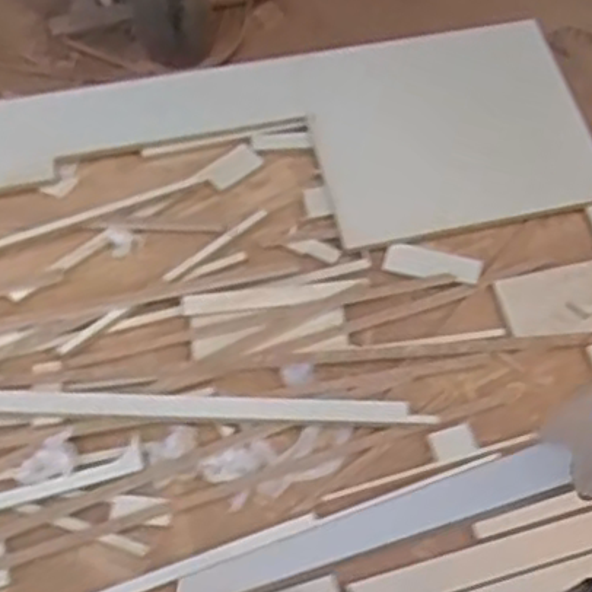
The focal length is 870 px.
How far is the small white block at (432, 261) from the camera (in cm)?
164.4
